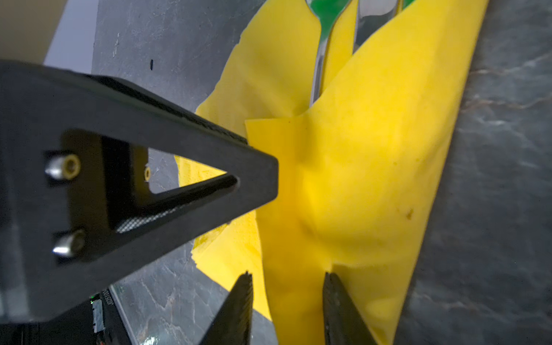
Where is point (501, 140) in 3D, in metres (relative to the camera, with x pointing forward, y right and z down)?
(0.071, 0.068, -0.009)

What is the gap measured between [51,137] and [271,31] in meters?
0.105

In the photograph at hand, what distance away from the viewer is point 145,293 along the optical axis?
0.866 ft

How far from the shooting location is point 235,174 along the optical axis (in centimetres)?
8.7

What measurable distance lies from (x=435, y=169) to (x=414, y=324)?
53mm

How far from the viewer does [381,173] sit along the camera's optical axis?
0.273 ft

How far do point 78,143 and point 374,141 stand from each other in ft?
0.299

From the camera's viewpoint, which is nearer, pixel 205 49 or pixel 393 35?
pixel 393 35

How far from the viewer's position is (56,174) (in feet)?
0.228

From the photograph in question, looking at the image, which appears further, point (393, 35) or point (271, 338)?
point (271, 338)

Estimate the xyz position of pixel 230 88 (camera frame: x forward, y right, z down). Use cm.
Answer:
(15.5, -2.9, -5.1)

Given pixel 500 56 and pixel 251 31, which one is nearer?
pixel 500 56

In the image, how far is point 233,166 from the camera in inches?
3.41

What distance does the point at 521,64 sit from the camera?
0.217ft

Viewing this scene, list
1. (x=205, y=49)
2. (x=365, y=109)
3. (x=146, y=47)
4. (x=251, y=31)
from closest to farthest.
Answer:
(x=365, y=109) < (x=251, y=31) < (x=205, y=49) < (x=146, y=47)

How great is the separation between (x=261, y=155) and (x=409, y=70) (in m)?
0.055

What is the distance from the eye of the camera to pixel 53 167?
0.069m

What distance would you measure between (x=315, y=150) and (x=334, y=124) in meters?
0.014

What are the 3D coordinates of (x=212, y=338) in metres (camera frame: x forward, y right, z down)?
(0.068, -0.016, 0.039)

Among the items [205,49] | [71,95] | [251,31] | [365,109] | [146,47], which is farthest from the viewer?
[146,47]

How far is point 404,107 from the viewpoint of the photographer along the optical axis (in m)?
0.076

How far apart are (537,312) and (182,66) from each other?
24.4 centimetres

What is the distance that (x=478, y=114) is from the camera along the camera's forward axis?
74mm
